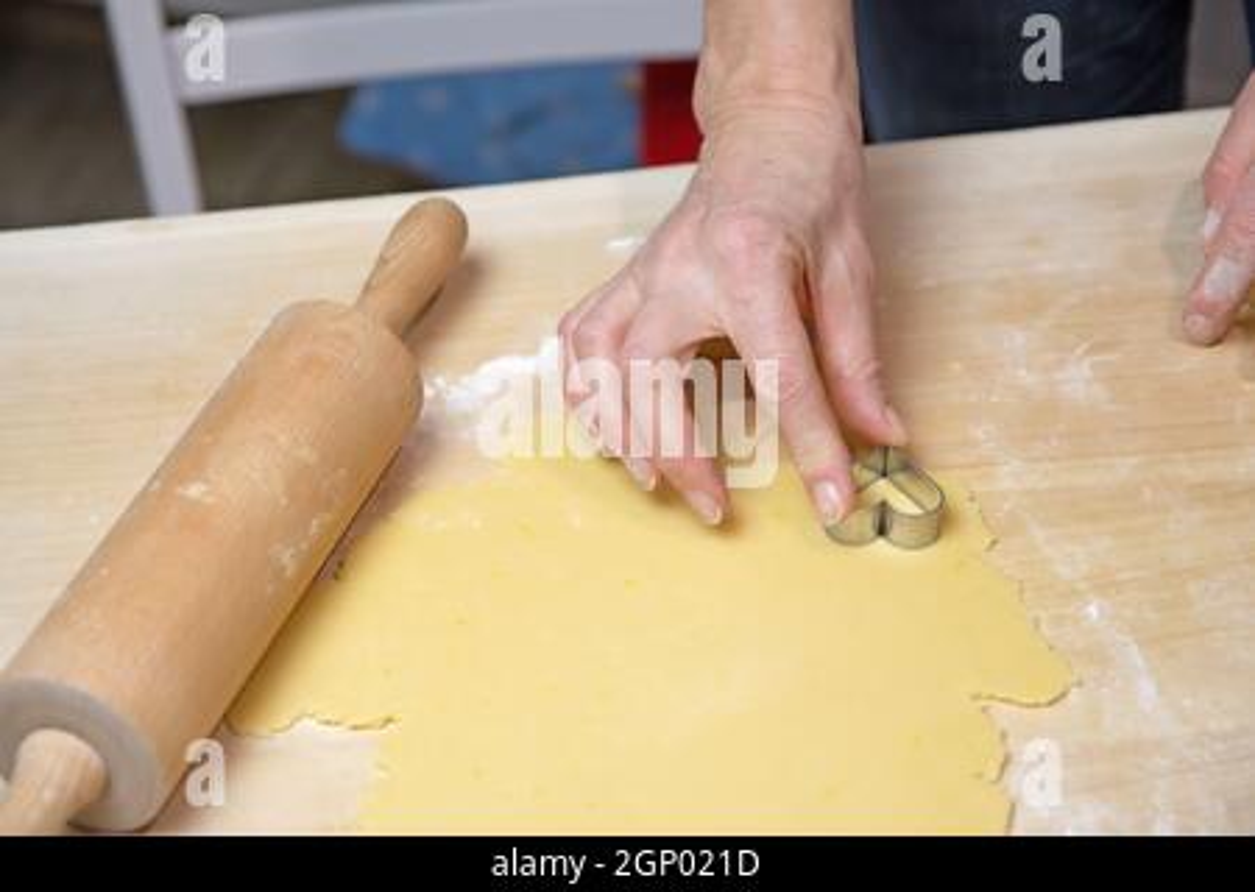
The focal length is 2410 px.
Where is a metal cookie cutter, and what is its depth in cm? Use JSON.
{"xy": [891, 514], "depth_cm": 92.0}
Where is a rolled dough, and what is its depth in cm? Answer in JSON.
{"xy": [659, 662], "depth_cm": 88.2}
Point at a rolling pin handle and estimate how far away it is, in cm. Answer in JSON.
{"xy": [414, 263], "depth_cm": 100.2}
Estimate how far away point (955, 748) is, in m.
0.851
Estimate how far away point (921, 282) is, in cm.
103.5
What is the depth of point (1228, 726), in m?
0.852
